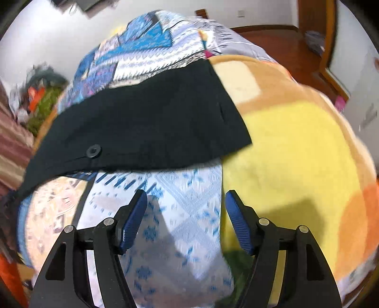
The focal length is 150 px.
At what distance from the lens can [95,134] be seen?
16.1 cm

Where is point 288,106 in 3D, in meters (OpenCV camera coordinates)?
(0.111, -0.055, 0.122)

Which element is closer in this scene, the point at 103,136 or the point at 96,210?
the point at 96,210

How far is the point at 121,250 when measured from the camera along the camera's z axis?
0.197 ft

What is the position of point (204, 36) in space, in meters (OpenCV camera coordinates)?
(0.051, -0.325, 0.290)

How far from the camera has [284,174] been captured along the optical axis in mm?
110

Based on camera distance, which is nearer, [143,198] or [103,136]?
[143,198]

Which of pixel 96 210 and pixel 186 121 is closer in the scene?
pixel 96 210

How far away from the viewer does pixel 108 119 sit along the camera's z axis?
0.578 ft

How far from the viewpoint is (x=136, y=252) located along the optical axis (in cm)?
9.3

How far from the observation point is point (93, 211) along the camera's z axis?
0.104m

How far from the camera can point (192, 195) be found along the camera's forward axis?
12.9cm

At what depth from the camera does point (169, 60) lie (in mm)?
278

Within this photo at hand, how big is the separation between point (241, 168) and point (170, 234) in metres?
0.089

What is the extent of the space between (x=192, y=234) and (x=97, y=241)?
0.078m

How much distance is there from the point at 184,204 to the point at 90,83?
1.279ft

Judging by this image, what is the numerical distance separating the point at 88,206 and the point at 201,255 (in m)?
0.109
